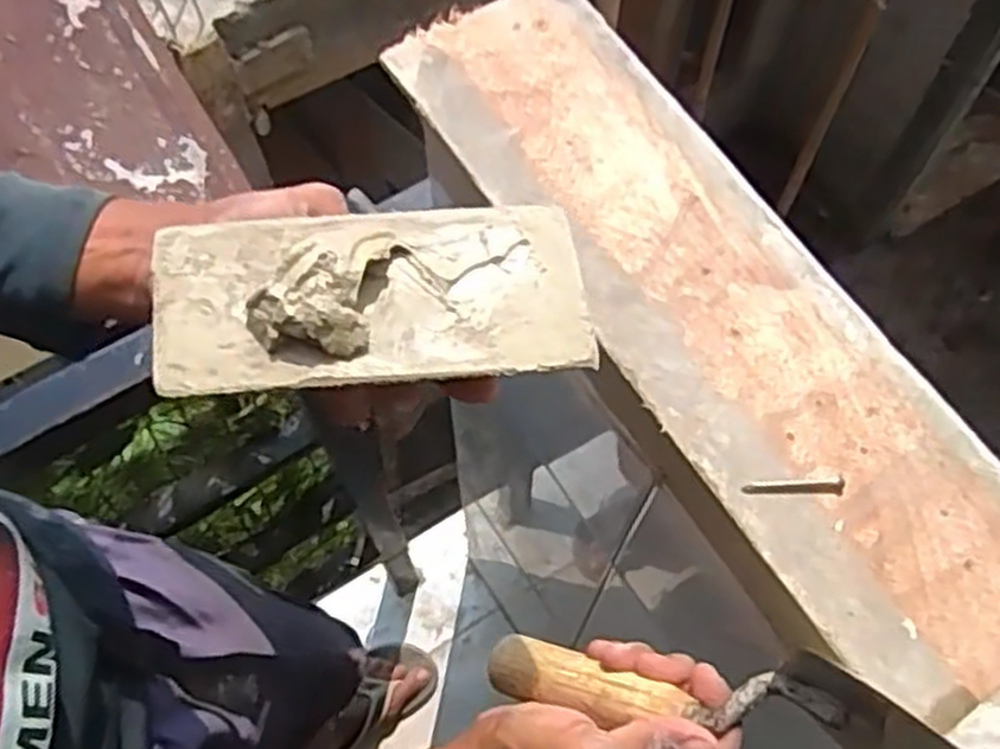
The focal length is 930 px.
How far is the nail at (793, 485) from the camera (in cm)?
46.0
